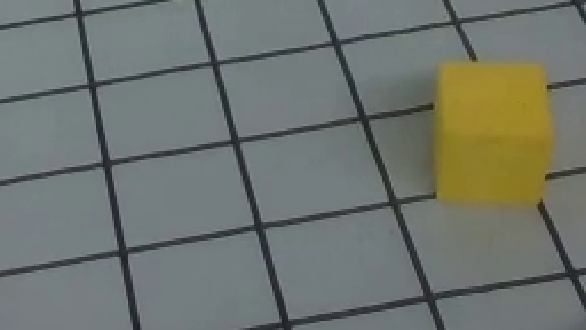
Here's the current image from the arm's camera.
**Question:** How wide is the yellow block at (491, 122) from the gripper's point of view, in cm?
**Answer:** ~3.9cm

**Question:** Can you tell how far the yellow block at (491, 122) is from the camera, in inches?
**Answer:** ~19.2in

